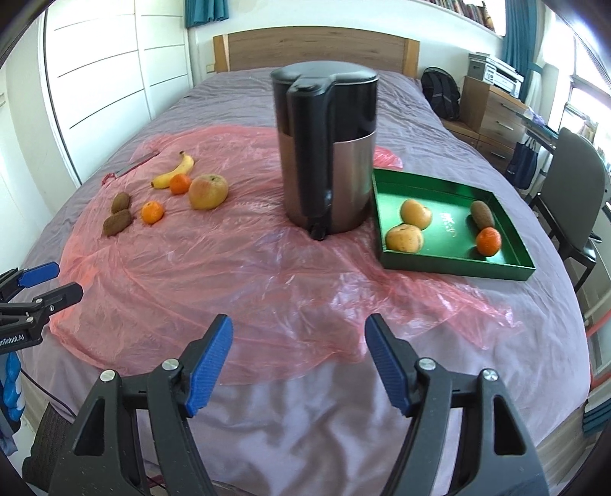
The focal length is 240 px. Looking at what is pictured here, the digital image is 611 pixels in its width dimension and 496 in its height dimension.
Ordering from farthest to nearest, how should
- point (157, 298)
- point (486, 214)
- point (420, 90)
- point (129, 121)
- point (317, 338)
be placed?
point (420, 90) > point (129, 121) > point (486, 214) > point (157, 298) > point (317, 338)

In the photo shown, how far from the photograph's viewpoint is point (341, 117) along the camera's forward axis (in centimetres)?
21.6

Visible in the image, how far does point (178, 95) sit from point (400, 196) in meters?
1.863

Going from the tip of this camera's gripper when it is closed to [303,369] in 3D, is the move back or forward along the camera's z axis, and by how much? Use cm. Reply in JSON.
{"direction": "forward", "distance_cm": 8.4}

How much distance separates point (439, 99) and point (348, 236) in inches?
65.42

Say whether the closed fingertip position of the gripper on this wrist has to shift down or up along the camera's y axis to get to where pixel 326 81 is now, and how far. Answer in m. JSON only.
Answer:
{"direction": "up", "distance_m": 0.193}

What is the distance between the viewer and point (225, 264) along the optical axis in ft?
0.982

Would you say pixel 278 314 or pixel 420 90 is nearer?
pixel 278 314

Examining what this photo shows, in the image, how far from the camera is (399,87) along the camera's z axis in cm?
106.8

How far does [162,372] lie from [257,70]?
1732mm

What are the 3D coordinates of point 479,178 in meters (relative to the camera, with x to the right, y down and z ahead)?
(0.490, -0.209, 0.470)

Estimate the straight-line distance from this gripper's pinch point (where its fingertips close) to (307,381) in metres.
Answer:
0.118

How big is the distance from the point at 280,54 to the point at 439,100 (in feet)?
3.936

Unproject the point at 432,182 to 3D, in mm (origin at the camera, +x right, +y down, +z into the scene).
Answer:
(272, -148, 404)

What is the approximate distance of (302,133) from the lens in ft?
0.597

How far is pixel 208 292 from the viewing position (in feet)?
0.891

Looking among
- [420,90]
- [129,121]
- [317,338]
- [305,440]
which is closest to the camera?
[305,440]

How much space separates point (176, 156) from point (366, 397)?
2.090ft

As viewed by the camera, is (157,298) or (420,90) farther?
(420,90)

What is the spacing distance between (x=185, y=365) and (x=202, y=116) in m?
1.004

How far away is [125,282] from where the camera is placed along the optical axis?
0.278 metres

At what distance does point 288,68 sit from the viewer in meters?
0.219

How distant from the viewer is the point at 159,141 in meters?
0.638

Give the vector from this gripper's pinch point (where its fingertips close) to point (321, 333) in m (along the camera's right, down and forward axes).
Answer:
(0.023, 0.043, 0.103)

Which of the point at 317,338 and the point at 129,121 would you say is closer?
the point at 317,338

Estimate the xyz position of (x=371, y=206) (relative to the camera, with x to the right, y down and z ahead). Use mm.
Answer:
(122, -82, 371)

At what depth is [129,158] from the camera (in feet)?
1.991
